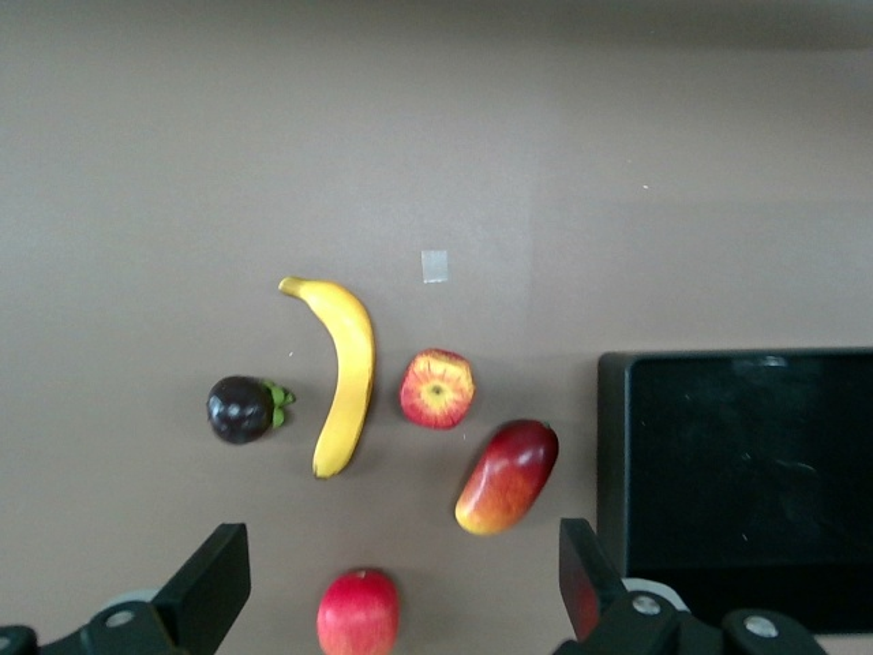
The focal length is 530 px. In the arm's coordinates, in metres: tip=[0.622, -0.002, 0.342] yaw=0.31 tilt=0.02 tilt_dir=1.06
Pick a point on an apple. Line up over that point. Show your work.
Apple: at (437, 386)
Spot straight below the gripper: (424, 381)
Offset right in the image ≈ 0.011 m
Offset up in the image ≈ -0.005 m
Image right, in the arm's axes = (cos(yaw), sin(yaw)) = (cos(0.31), sin(0.31)) = (0.952, 0.305)
Image up, in the arm's axes = (-sin(yaw), cos(yaw)) = (-0.305, 0.952)
Move = offset right × image right + offset up × image up = 0.011 × (0.952, 0.305) + (-0.005) × (-0.305, 0.952) = (0.012, -0.001) m
Goal = tip + move = (0.622, -0.002) + (0.012, -0.001) = (0.634, -0.003) m
Length of the move = √(0.012² + (-0.001)²) = 0.012 m
Lined up before moving (within 0.02 m)? 0.012 < 0.02, so yes
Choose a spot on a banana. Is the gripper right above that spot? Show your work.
Banana: at (343, 377)
Spot straight below the gripper: (424, 381)
Offset right in the image ≈ -0.073 m
Offset up in the image ≈ 0.001 m
Image right, in the arm's axes = (cos(yaw), sin(yaw)) = (cos(0.31), sin(0.31)) = (0.952, 0.305)
Image up, in the arm's axes = (-sin(yaw), cos(yaw)) = (-0.305, 0.952)
Move = offset right × image right + offset up × image up = -0.073 × (0.952, 0.305) + 0.001 × (-0.305, 0.952) = (-0.070, -0.021) m
Goal = tip + move = (0.622, -0.002) + (-0.070, -0.021) = (0.552, -0.023) m
Length of the move = √((-0.070)² + (-0.021)²) = 0.073 m
Lined up (within 0.02 m)? 0.073 ≥ 0.02, so no
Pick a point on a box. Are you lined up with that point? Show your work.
Box: at (610, 452)
Spot straight below the gripper: (424, 381)
Offset right in the image ≈ 0.166 m
Offset up in the image ≈ -0.070 m
Image right, in the arm's axes = (cos(yaw), sin(yaw)) = (cos(0.31), sin(0.31)) = (0.952, 0.305)
Image up, in the arm's axes = (-sin(yaw), cos(yaw)) = (-0.305, 0.952)
Move = offset right × image right + offset up × image up = 0.166 × (0.952, 0.305) + (-0.070) × (-0.305, 0.952) = (0.179, -0.016) m
Goal = tip + move = (0.622, -0.002) + (0.179, -0.016) = (0.801, -0.018) m
Length of the move = √(0.179² + (-0.016)²) = 0.180 m
Lined up (within 0.02 m)? 0.180 ≥ 0.02, so no
